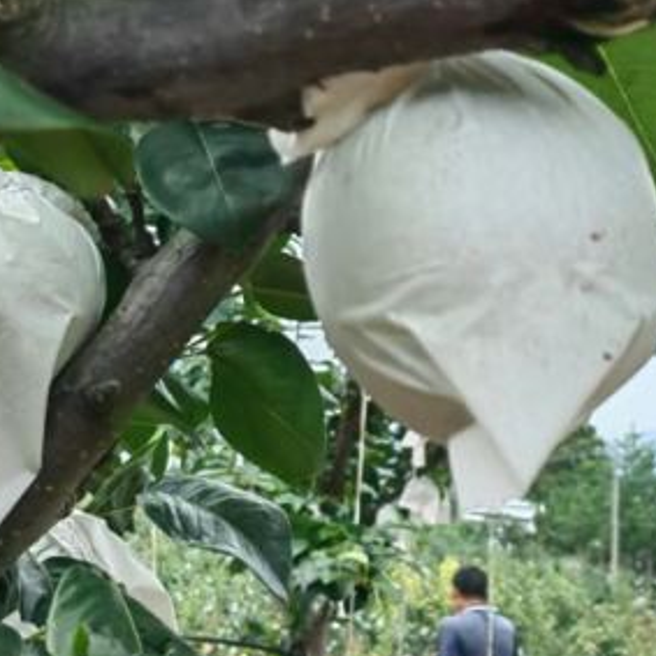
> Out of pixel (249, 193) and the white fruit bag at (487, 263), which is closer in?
white fruit bag at (487, 263)
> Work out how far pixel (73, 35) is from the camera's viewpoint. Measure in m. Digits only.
0.480
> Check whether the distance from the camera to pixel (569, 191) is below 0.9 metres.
Yes.
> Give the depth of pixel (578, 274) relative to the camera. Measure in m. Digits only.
0.510
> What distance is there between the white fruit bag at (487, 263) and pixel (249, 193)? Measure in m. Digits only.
0.154
